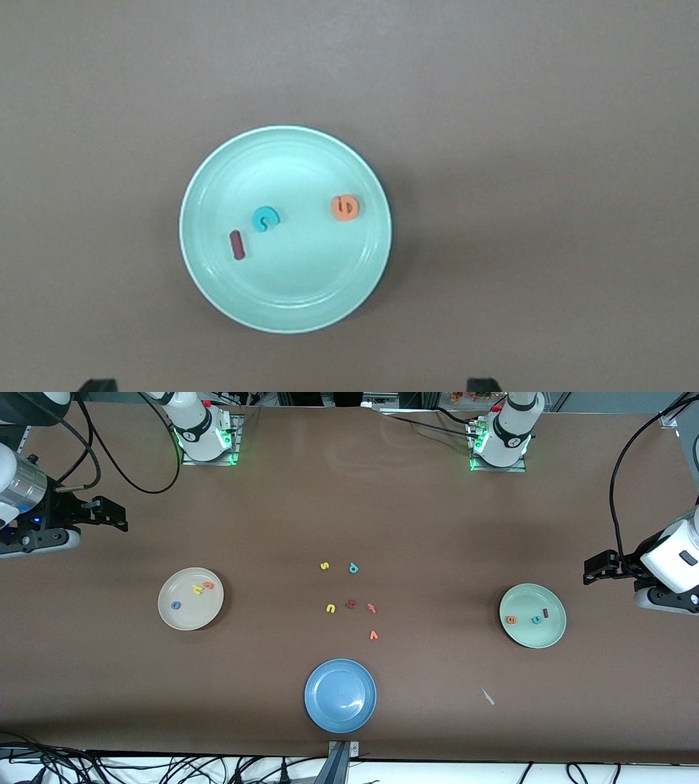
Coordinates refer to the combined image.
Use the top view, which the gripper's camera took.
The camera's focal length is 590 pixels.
Query: Ignore everything else; how wide is the green plate at (297, 292)?
Result: 201 millimetres
Query: Estimate the distance from the camera to the green plate at (297, 292).
Result: 576 millimetres
